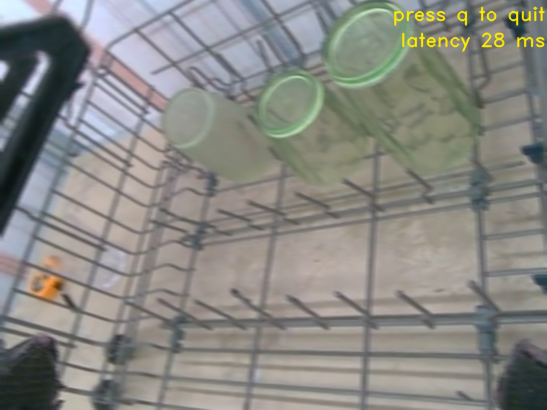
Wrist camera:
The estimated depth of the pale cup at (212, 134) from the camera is 427 millimeters.
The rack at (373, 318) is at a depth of 376 millimeters.
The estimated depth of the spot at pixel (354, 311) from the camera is 420 millimeters.
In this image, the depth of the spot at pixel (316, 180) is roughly 450 millimeters.
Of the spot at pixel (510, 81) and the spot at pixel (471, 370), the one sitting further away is the spot at pixel (510, 81).
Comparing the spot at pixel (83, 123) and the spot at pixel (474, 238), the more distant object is the spot at pixel (83, 123).
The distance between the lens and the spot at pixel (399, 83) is 296 millimeters.
